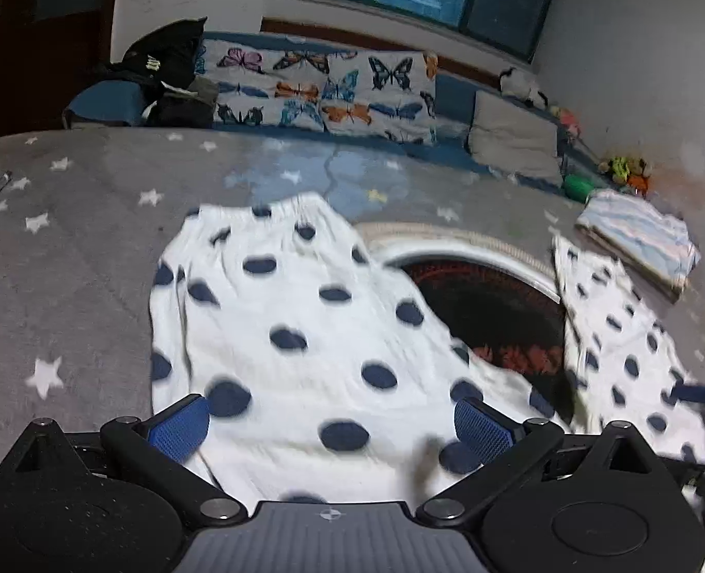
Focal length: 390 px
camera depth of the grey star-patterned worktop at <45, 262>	19.2 centimeters
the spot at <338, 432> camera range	16.3 centimeters
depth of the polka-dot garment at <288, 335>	19.6 centimeters
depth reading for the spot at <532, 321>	27.7 centimeters
